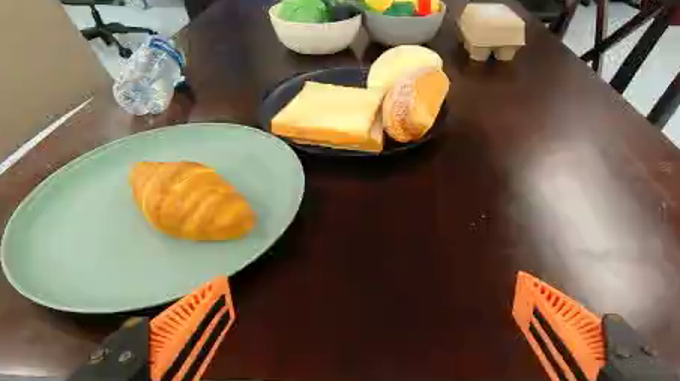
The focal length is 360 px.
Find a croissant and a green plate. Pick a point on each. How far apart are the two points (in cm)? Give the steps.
Croissant: pixel (191, 203), depth ≈ 29.7 cm
Green plate: pixel (75, 239), depth ≈ 30.5 cm
Difference across the image ≈ 10.9 cm
Depth difference = 30.5 - 29.7 = 0.8 cm
Total distance = sqrt(difference across the image^2 + depth difference^2) = sqrt(10.9^2 + 0.8^2) = 10.9 cm
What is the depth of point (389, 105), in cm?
40.8
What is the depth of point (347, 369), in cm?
23.4
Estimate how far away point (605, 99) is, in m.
0.527
